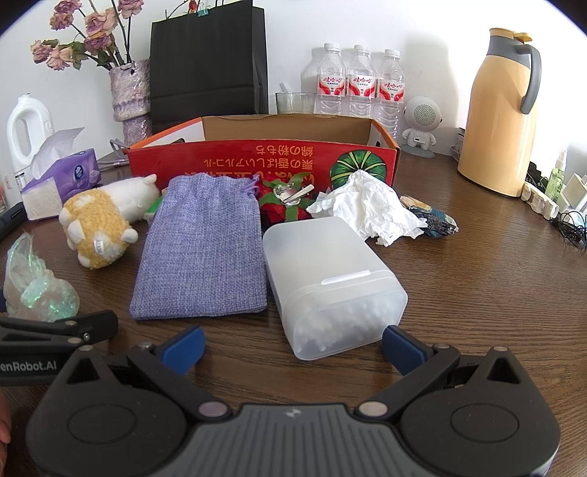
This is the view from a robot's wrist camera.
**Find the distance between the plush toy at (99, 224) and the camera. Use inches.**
about 7.2in

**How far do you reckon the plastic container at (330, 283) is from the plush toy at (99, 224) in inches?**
about 7.5in

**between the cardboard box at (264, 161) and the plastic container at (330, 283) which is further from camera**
the cardboard box

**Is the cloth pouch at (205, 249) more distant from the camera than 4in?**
yes

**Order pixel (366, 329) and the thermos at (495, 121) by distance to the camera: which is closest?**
pixel (366, 329)

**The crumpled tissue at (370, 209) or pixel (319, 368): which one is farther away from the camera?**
the crumpled tissue at (370, 209)

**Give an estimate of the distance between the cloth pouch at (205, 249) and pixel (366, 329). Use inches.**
about 5.0in

